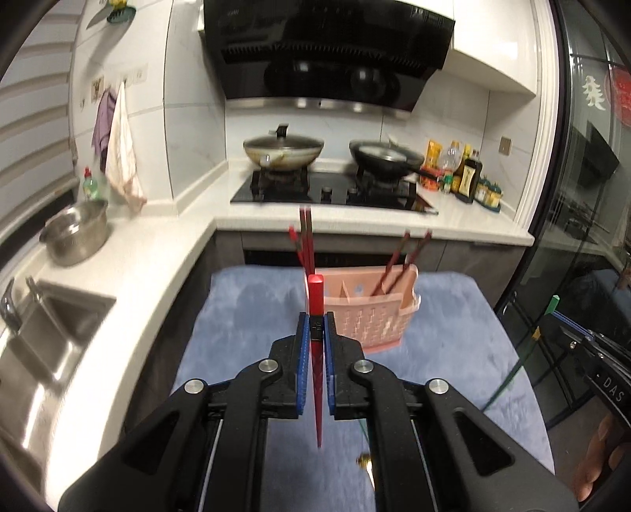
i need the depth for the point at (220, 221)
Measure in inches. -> 27.7 inches
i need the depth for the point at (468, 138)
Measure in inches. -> 42.9 inches
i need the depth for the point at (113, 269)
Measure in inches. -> 17.7 inches
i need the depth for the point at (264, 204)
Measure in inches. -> 30.9 inches
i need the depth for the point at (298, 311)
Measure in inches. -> 19.2 inches
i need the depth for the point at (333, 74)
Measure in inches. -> 32.2 inches
